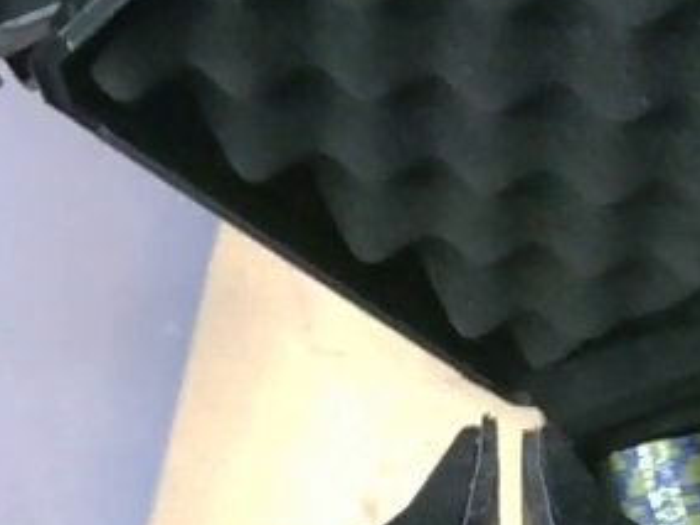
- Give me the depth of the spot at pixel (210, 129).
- It's 0.323 metres away.
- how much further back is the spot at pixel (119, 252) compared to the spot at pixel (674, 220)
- 0.332 metres farther.
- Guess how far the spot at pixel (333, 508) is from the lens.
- 0.559 metres, roughly.
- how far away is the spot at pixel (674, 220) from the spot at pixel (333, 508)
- 0.288 metres
